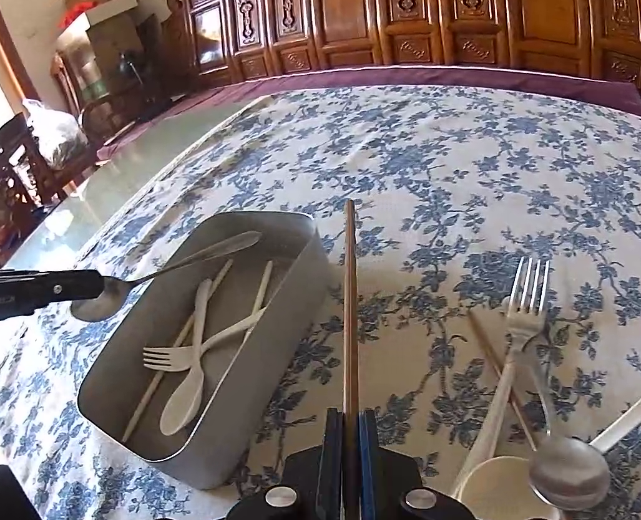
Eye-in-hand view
The pale plastic fork located at [175, 356] and the steel fork located at [527, 297] sit about 27.2 centimetres from each other.
As far as I can tell, the pale plastic fork located at [175, 356] is 28.3 centimetres from the camera.
Looking at the surface at [288, 47] and the white ceramic spoon located at [496, 491], the one further back is the surface at [288, 47].
The straight-line distance between the pale plastic spoon located at [187, 400] and the surface at [248, 14] is 166.6 centimetres.
The 3D distance between the white ceramic spoon located at [496, 491] and the steel spoon located at [571, 472] comes to 3.9 centimetres.
